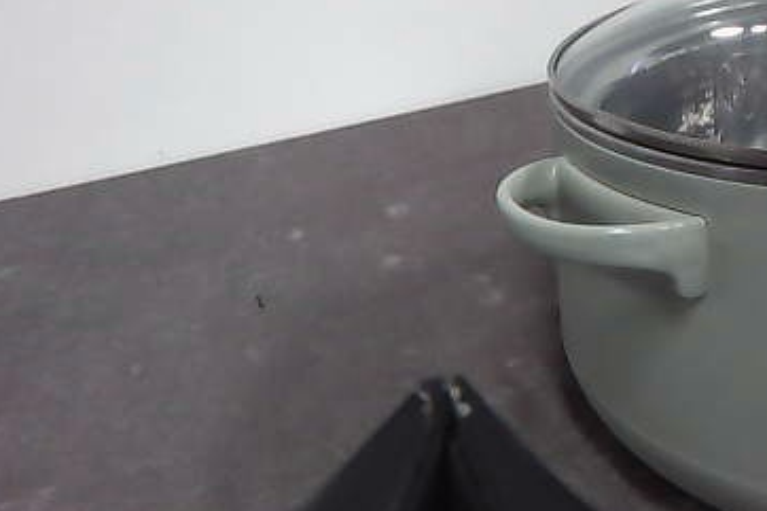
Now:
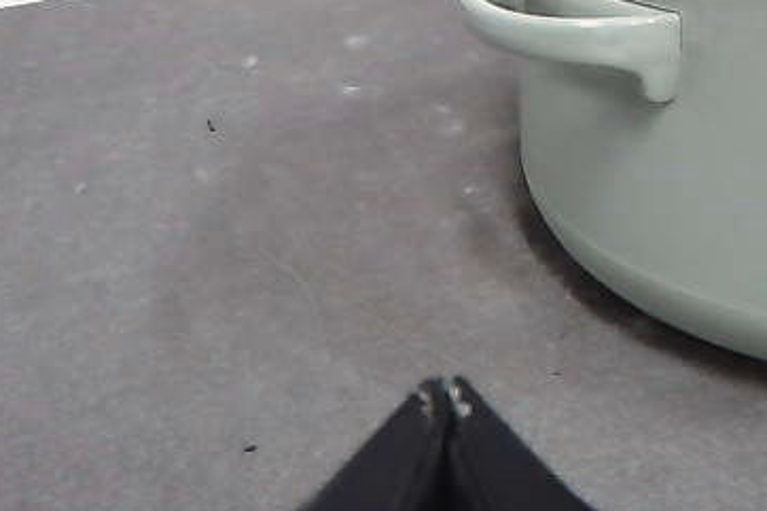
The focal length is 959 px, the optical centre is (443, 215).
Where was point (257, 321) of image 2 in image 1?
hidden
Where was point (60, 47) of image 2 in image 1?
[116, 226]
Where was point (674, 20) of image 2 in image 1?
[701, 224]
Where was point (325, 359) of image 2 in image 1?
out of view
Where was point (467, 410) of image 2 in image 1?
on the gripper
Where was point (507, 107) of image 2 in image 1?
[545, 274]
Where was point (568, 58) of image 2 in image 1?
[602, 261]
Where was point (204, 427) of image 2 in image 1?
out of view
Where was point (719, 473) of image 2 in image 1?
out of view
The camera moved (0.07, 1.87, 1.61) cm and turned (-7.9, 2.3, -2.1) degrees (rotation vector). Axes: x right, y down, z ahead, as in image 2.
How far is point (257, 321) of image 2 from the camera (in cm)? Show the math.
Match in image 1: hidden, so can't triangulate
Depth by eye: about 35.9 cm
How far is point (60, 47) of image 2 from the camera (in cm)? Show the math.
Match in image 1: (116, 226)
Lens distortion: small
Without the rotation = (116, 226) rotated by (7.9, -2.3, 2.1) degrees = (71, 79)
Disparity in y = 79 - 47 = 32 px
Pixels from centre = 79 - 215 = -136 px
Depth = (focal length * move down - pixels from centre * move ahead) / disparity = (959 * 1.87 - (-136) * 1.61) / 32 = (1793.33 - (-218.96)) / 32 = 2012.29 / 32 = 62.9 cm
